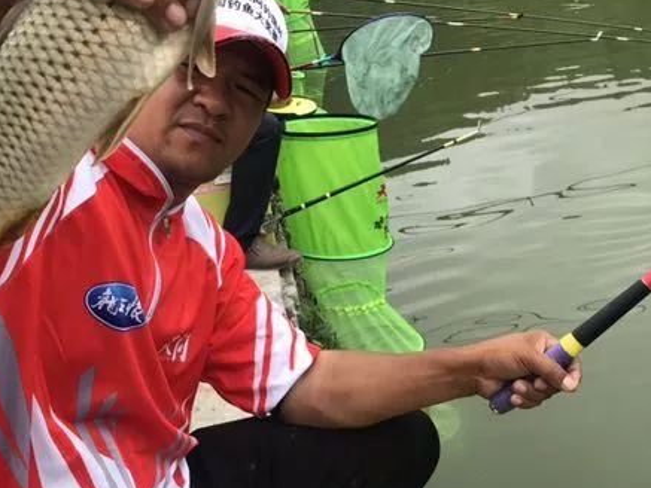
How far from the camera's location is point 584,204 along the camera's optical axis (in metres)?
5.91

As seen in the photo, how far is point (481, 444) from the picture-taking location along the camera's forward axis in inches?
149

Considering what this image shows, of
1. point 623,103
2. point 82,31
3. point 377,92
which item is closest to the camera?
point 82,31

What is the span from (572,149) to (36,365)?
5.89 meters

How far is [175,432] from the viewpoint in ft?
6.71

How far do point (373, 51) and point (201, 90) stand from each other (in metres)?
3.32

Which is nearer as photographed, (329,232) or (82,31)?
(82,31)

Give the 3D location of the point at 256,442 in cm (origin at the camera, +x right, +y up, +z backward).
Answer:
(-20, -57, -257)

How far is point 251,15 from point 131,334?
2.53ft

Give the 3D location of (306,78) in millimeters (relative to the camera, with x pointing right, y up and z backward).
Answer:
(-202, 1720, -9120)

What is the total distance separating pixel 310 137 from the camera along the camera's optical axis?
4.13 m

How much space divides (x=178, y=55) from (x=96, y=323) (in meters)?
0.84

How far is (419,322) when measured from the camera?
484 cm

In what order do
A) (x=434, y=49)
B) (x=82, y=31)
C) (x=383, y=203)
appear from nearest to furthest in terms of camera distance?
(x=82, y=31)
(x=383, y=203)
(x=434, y=49)

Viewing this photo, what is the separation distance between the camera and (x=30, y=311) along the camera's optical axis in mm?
1639

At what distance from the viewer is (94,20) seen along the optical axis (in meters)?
1.06

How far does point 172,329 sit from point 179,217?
27cm

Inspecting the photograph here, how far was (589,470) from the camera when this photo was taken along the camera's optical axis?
358 cm

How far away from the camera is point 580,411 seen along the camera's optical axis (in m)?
3.93

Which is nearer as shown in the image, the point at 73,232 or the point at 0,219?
the point at 0,219

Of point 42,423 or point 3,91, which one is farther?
point 42,423

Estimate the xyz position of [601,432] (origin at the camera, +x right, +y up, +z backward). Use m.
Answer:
(1.13, -0.77, -3.80)

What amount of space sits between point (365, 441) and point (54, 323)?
1.17 meters
